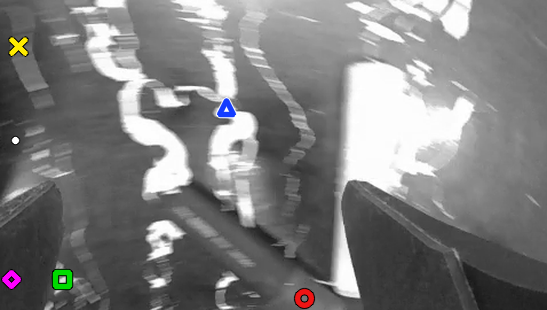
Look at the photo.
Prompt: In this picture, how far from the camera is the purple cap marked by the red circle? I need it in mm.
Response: The purple cap marked by the red circle sits 261 millimeters from the camera.

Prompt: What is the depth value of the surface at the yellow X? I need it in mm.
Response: In camera coordinates, the surface at the yellow X has a depth of 247 millimeters.

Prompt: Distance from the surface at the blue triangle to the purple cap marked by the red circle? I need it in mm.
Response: The estimated distance from the surface at the blue triangle to the purple cap marked by the red circle is 105 millimeters.

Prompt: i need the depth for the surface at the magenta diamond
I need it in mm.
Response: The camera's distance to the surface at the magenta diamond comes out to 103 millimeters.

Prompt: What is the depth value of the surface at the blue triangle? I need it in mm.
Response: The image puts the surface at the blue triangle at a depth of 255 millimeters.

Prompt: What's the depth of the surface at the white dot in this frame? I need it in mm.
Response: The camera's distance to the surface at the white dot comes out to 259 millimeters.

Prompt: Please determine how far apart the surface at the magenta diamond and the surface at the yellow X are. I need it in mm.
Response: The estimated distance from the surface at the yellow X to the surface at the magenta diamond is 185 millimeters.

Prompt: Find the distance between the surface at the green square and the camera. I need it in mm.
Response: From the viewpoint of this photo, the surface at the green square is 278 millimeters away.

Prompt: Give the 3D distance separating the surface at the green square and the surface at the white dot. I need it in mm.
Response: Going straight from the surface at the green square to the surface at the white dot covers 85 millimeters.

